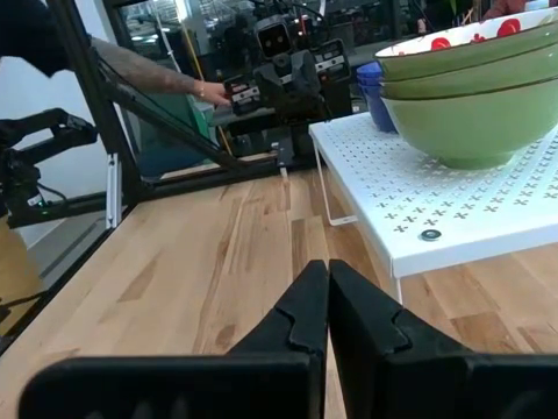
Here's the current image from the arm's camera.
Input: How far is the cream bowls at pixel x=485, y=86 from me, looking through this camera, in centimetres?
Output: 19
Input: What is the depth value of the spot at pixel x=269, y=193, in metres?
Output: 0.67
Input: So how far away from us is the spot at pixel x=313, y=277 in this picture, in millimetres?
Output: 89
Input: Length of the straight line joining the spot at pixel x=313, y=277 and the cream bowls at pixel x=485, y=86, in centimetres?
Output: 16
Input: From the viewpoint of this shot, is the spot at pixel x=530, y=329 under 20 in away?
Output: yes
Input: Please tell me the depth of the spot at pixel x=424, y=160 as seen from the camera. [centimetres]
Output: 28
